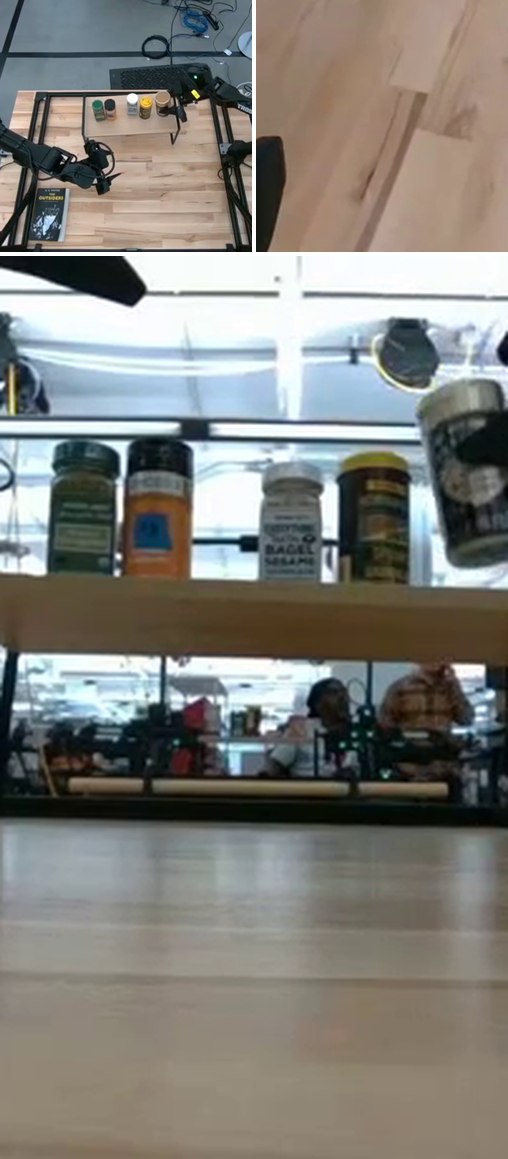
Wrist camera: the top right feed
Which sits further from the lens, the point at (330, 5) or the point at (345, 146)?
The point at (330, 5)
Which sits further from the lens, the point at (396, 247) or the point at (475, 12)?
The point at (475, 12)
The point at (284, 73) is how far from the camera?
~42.9 centimetres
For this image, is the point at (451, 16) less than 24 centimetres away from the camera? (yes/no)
No
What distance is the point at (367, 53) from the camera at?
~42.7 centimetres
